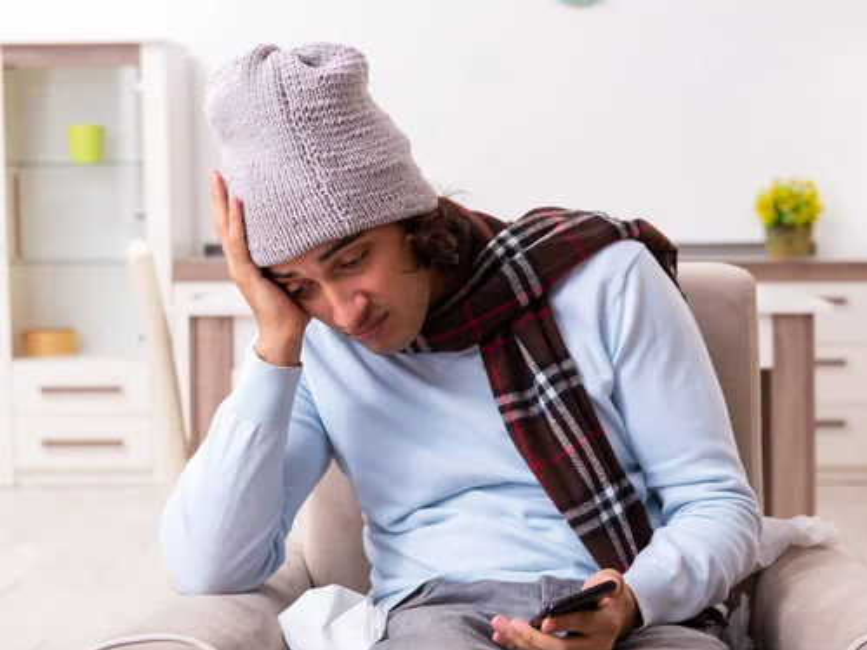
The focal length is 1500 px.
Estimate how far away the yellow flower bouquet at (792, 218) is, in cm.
499.6
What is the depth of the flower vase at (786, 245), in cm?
500.8
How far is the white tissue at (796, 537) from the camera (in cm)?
178.5
